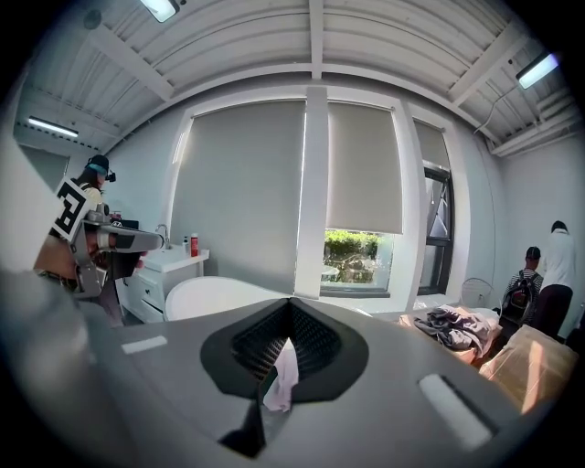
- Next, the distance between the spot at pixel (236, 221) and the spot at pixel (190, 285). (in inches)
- I'd say 27.4 in.
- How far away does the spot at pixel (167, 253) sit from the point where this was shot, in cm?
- 98.8 cm from the camera.
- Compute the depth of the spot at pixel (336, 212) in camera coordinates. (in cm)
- The depth is 119.5 cm.
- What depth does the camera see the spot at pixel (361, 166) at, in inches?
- 46.0 in from the camera.
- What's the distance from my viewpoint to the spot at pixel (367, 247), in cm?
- The spot at pixel (367, 247) sits about 136.5 cm away.
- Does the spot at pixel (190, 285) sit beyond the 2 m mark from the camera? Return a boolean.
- False
